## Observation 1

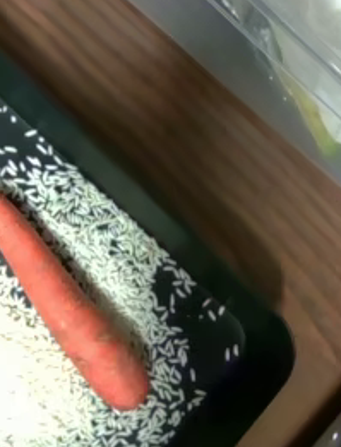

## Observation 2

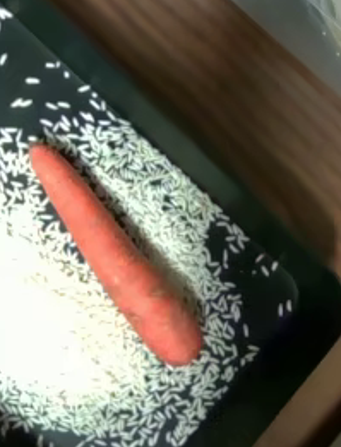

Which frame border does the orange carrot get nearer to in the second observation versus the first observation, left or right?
right
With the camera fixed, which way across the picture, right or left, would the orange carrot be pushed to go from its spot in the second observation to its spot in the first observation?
left
